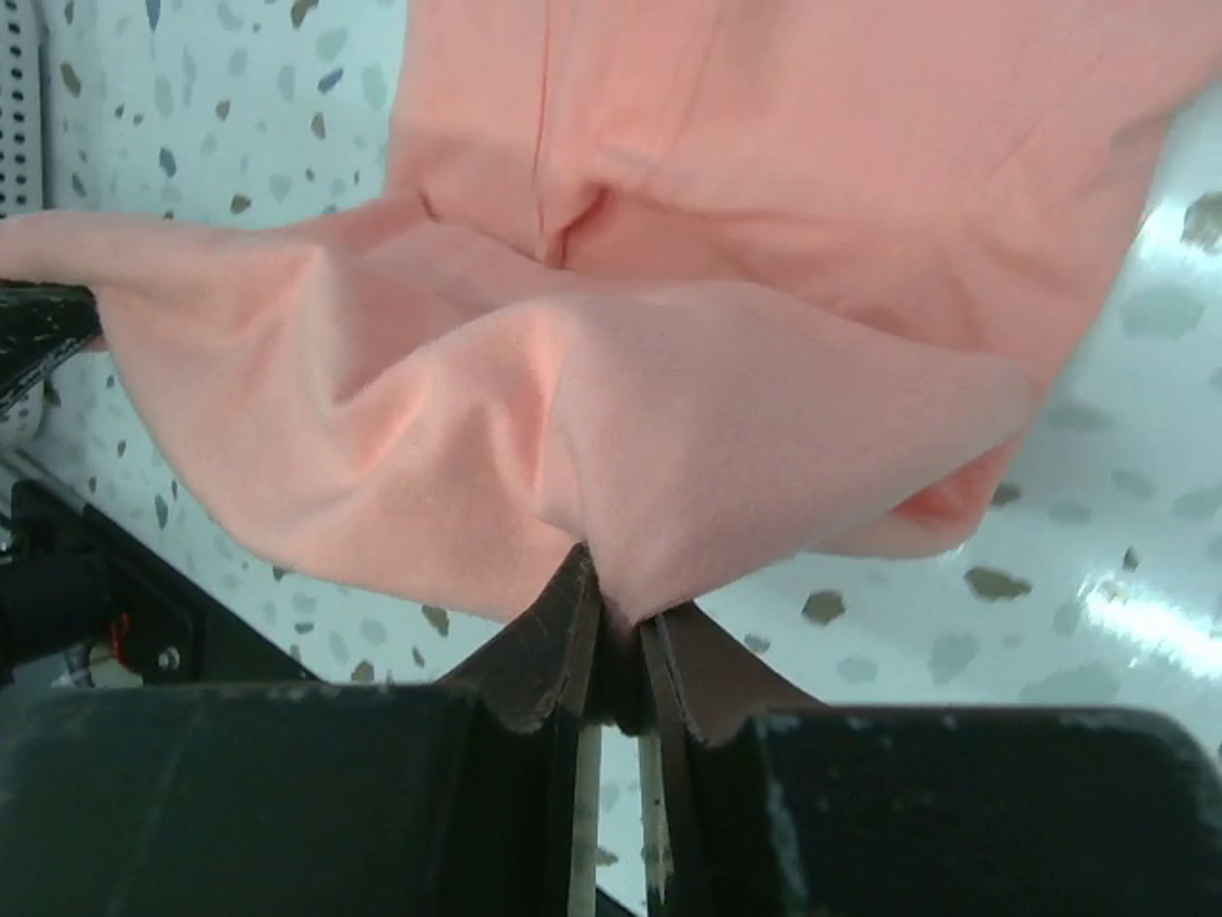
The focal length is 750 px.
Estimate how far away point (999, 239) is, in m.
0.21
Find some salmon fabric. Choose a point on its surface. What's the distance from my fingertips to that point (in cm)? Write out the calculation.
Where the fingertips would meet: pixel (619, 560), depth ≈ 14.9 cm
Salmon fabric: pixel (871, 186), depth ≈ 22.6 cm
Ahead = object depth - fingertip depth = 22.6 - 14.9 = 7.7 cm
Right of the fingertips ≈ 7.6 cm
Down from the fingertips ≈ -10.4 cm
Straight-line distance = sqrt(ahead^2 + right^2 + down^2) = sqrt(7.7^2 + 7.6^2 + (-10.4)^2) = 15.0 cm
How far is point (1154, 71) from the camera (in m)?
0.19
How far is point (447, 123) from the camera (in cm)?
28.7
